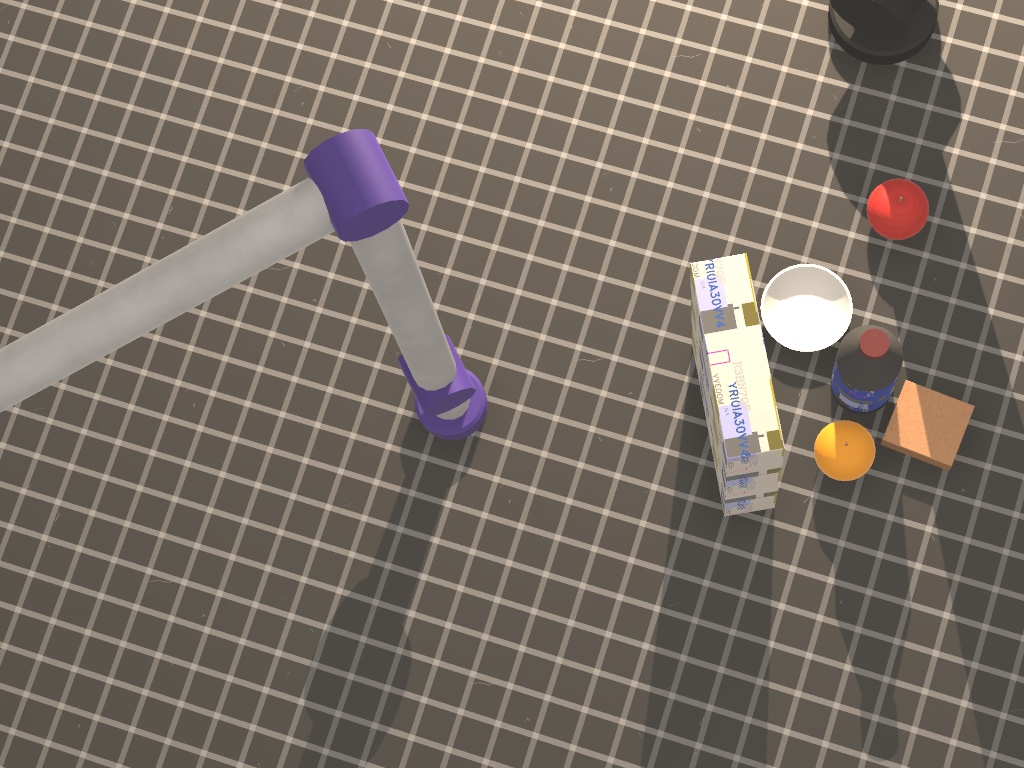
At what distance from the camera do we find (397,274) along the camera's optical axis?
1793 millimetres

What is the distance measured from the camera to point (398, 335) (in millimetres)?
1987

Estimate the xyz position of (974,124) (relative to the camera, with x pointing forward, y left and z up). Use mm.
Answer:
(2379, -522, 293)

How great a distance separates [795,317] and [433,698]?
58.0cm

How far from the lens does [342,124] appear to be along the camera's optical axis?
96.38 inches

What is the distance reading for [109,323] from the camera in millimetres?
1697

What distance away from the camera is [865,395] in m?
2.224

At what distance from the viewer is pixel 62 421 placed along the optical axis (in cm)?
239.5

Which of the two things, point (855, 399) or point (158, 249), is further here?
point (158, 249)

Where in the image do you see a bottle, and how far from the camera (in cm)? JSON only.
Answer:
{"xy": [866, 369], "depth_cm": 217.1}

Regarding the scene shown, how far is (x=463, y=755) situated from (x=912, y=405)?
615 mm

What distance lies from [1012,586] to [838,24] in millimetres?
658

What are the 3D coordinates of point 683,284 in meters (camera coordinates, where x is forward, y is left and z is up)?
(2.367, -0.193, 0.112)

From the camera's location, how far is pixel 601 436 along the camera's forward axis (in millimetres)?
2335

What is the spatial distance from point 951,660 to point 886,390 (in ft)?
0.976

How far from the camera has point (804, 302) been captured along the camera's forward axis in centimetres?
234.5

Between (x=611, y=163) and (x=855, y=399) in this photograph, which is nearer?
(x=855, y=399)
